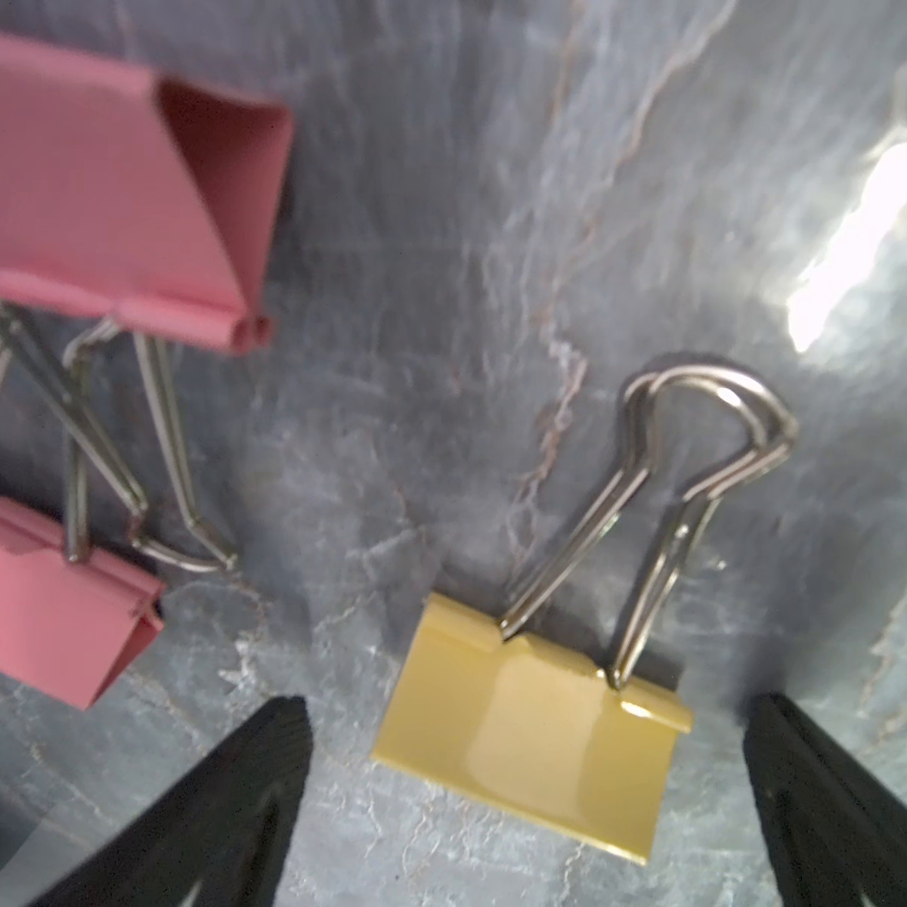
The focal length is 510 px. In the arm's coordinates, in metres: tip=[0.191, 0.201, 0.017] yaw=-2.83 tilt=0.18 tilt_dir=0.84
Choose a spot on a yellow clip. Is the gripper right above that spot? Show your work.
Yellow clip: pixel (532, 747)
Spot straight below the gripper: (525, 732)
Offset right in the picture ≈ 0.002 m
Offset up in the picture ≈ 0.007 m, after correcting for the viewing angle (in raw pixels, the point is below the landing spot)
Picture right, in the arm's axes = (cos(yaw), sin(yaw)) = (cos(-2.83), sin(-2.83)) = (-0.952, -0.307)
Picture up, in the arm's axes = (-sin(yaw), cos(yaw)) = (0.307, -0.952)
Move = offset right * picture right + offset up * picture up = 0.002 * (-0.952, -0.307) + 0.007 * (0.307, -0.952) = (0.000, -0.007) m
Target = tip + move = (0.191, 0.201) + (0.000, -0.007) = (0.191, 0.194) m
Distance to move = sqrt(0.000^2 + (-0.007)^2) = 0.007 m
Lined up (within 0.02 m)? 0.007 < 0.02, so yes
